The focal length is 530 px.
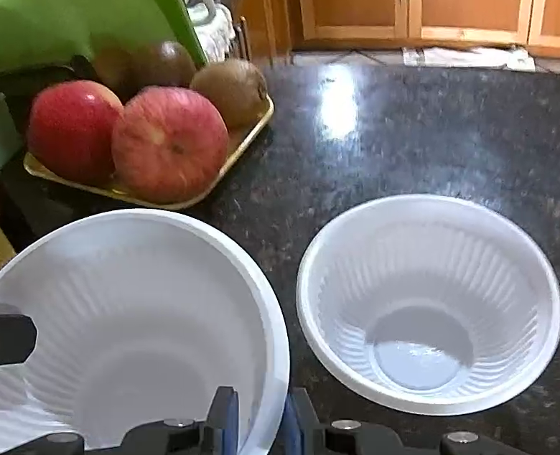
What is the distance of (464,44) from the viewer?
239.4cm

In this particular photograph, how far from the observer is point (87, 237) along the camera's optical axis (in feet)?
0.612

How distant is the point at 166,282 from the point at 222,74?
268 mm

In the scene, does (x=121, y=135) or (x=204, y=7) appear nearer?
(x=121, y=135)

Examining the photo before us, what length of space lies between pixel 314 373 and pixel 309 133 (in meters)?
0.217

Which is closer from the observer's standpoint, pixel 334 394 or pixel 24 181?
pixel 334 394

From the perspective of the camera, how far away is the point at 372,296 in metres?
0.297

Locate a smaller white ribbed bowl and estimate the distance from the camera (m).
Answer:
(430, 301), 0.301 m

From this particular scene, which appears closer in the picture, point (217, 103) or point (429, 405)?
point (429, 405)

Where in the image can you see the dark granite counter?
[464, 143]

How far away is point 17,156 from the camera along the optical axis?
1.532 ft

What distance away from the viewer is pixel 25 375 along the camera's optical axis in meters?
0.179

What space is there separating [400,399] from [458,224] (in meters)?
0.116

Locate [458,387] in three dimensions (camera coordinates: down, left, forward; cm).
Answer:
(8.2, -9.3, 25.9)

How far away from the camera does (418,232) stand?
0.947ft

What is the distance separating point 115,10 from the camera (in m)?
0.472

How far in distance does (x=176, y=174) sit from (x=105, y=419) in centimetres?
18.9

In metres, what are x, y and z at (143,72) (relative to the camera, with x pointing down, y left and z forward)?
(-0.136, 0.117, 0.441)

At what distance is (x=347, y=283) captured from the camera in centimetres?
28.5

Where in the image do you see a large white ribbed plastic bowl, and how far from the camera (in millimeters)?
(136, 313), 195 millimeters
